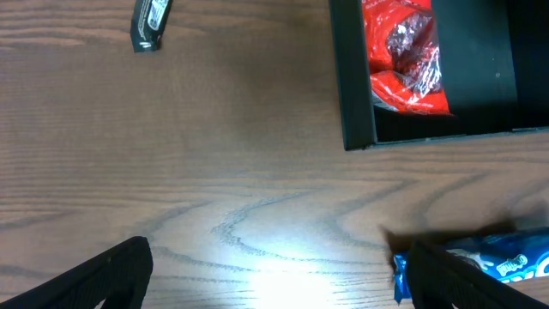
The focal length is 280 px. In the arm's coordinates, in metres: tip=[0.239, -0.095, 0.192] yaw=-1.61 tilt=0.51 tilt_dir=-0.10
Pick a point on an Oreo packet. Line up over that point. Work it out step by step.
Oreo packet: at (153, 14)
Where the gripper would land: (268, 197)
Error right in the picture ≈ -0.120 m
Error up in the picture ≈ 0.185 m
Picture right, in the arm's axes = (cos(yaw), sin(yaw)) = (cos(-1.61), sin(-1.61)) = (-0.039, -0.999)
Picture up, in the arm's axes = (-sin(yaw), cos(yaw)) = (0.999, -0.039)
Move = error right * picture right + error up * picture up = -0.120 * (-0.039, -0.999) + 0.185 * (0.999, -0.039) = (0.189, 0.113) m
New position = tip + move = (0.239, -0.095) + (0.189, 0.113) = (0.428, 0.018) m
Distance to move = sqrt(0.189^2 + 0.113^2) = 0.220 m
Lined up before the move (within 0.02 m)? 0.220 >= 0.02, so no
